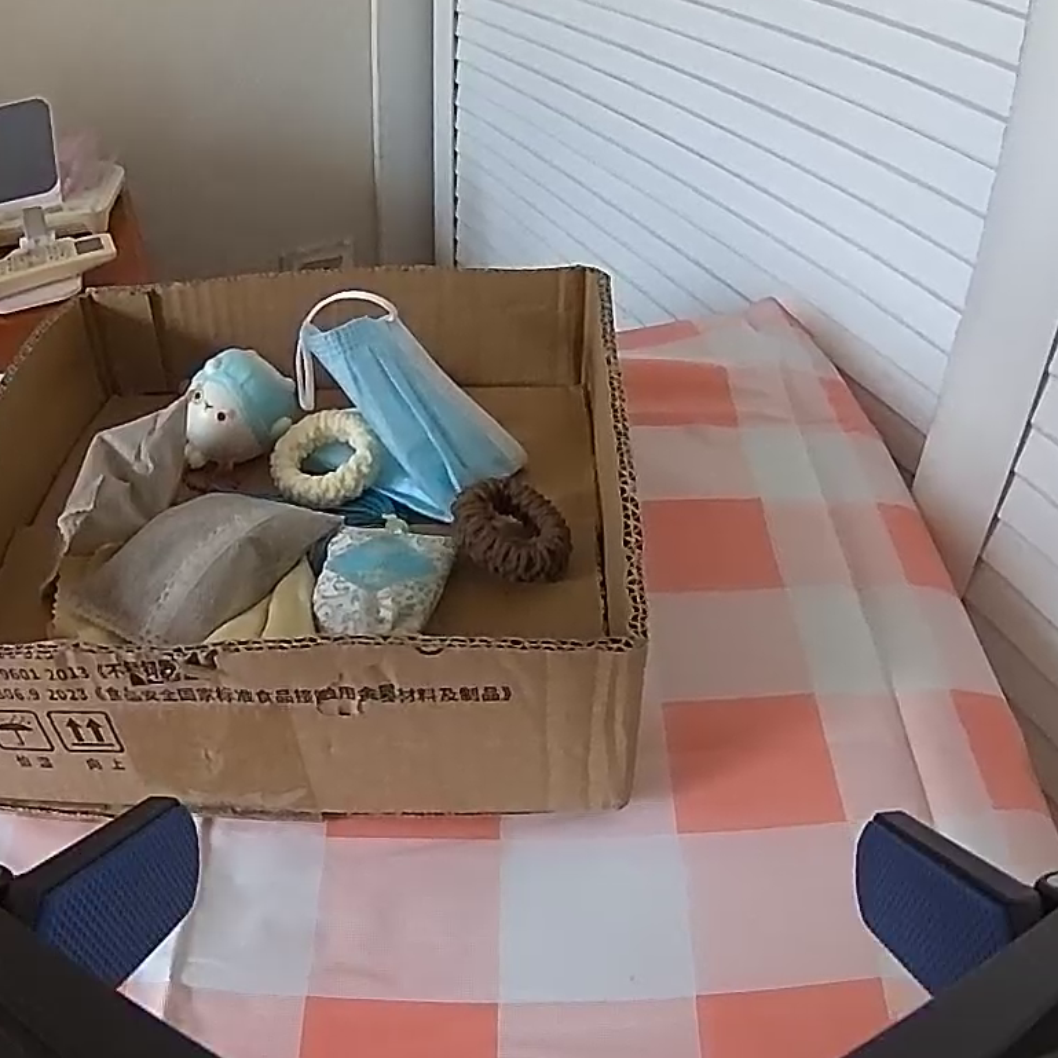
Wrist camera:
With the gripper camera view in mind, would the brown scrunchie be narrower than 2 cm?
A. No
B. Yes
A
the spot where the brown scrunchie near (515, 530) is: what camera-relative move (left/right, up/down, forward/back) gets the blue face mask near (439, 436) there?
A. 2.9 cm right / 3.7 cm up / 1.8 cm back
B. 2.9 cm right / 3.7 cm down / 1.8 cm back
C. 2.9 cm left / 3.7 cm up / 1.8 cm back
D. 2.9 cm left / 3.7 cm down / 1.8 cm back
B
